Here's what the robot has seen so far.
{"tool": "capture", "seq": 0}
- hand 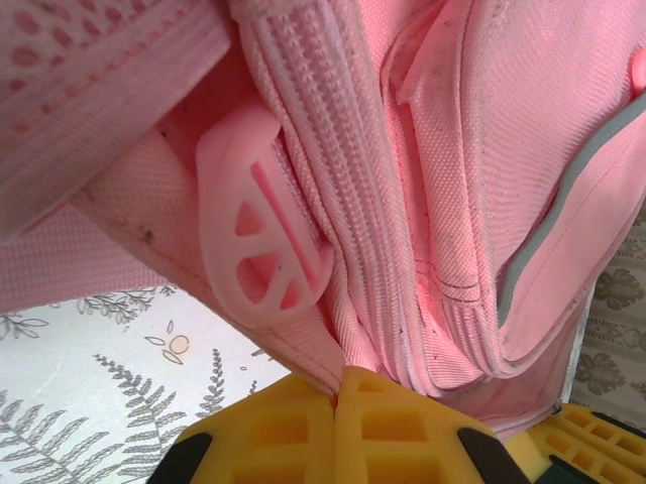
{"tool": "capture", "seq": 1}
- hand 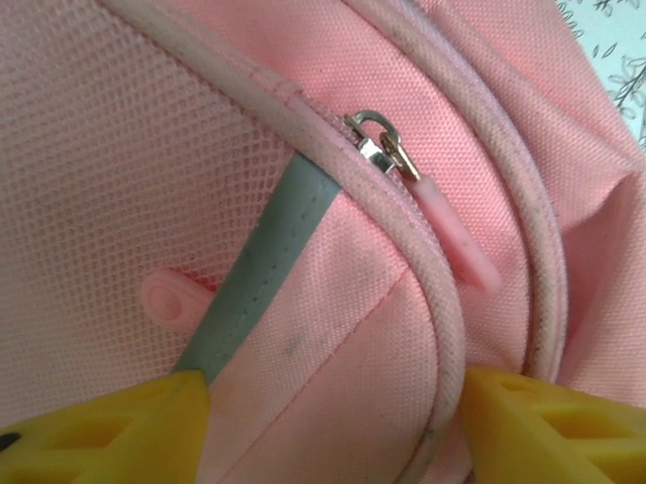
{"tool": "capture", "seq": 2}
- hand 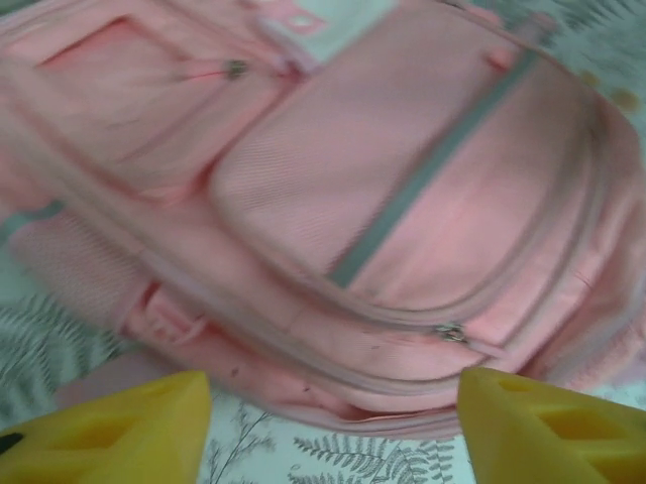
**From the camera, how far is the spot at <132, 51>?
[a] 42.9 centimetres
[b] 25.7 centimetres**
b

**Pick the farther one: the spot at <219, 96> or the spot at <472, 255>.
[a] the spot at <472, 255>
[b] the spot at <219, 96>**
b

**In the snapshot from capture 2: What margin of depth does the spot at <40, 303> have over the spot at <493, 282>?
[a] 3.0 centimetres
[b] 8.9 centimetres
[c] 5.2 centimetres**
b

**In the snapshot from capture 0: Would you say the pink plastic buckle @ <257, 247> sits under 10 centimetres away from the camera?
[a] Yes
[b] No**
a

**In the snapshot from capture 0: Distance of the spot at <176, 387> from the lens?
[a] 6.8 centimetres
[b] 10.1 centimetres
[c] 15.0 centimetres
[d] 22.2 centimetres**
c

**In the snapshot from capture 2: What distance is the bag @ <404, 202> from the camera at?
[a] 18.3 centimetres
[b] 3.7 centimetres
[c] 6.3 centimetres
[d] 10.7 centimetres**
a

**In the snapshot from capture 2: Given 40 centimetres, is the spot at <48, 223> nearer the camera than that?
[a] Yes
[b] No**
a

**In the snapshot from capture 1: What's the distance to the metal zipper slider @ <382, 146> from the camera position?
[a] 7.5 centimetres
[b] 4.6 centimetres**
a

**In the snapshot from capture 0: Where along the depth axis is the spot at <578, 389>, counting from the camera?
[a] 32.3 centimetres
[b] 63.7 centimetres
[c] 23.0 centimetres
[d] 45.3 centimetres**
b

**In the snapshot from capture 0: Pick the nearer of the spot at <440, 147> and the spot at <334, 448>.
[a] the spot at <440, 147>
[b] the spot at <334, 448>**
b

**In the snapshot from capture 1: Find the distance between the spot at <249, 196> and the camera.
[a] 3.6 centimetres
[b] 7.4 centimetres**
b

